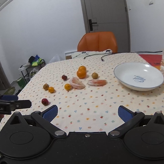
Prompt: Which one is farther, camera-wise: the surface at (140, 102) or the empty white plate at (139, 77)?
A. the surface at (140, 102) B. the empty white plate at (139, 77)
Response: B. the empty white plate at (139, 77)

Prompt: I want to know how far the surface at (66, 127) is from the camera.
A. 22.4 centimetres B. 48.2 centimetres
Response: A. 22.4 centimetres

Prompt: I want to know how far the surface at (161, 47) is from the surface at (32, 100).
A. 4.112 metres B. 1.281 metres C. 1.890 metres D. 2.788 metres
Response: B. 1.281 metres

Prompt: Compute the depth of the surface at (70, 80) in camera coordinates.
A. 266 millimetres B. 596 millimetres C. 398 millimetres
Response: C. 398 millimetres

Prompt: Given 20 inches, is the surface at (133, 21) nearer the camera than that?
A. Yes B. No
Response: B. No

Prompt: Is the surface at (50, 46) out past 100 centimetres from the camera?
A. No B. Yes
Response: B. Yes

